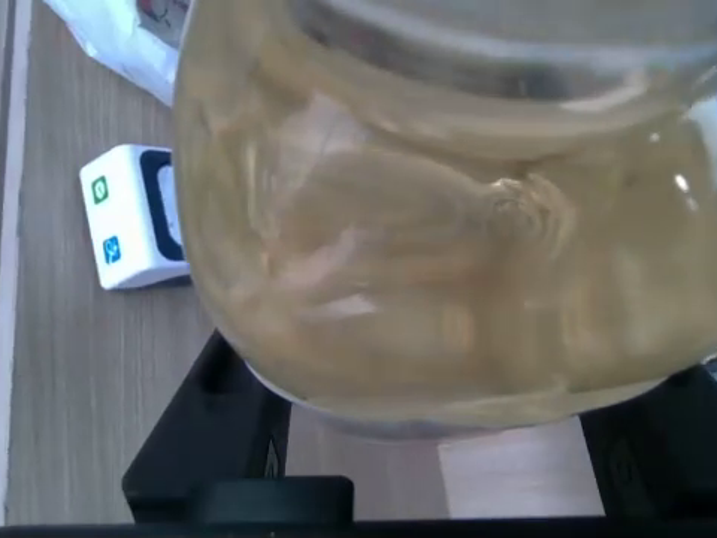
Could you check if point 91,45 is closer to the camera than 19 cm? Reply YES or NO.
NO
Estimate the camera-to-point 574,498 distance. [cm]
Depth: 48.1 cm.
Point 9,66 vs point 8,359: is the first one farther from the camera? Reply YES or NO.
YES
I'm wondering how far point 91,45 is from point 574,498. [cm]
That's roughly 60.3 cm.
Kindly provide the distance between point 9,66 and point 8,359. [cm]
Looks like 30.6 cm.
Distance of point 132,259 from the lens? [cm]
I'd estimate 34.3 cm.
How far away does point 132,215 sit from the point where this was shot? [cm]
Roughly 34.5 cm from the viewpoint.
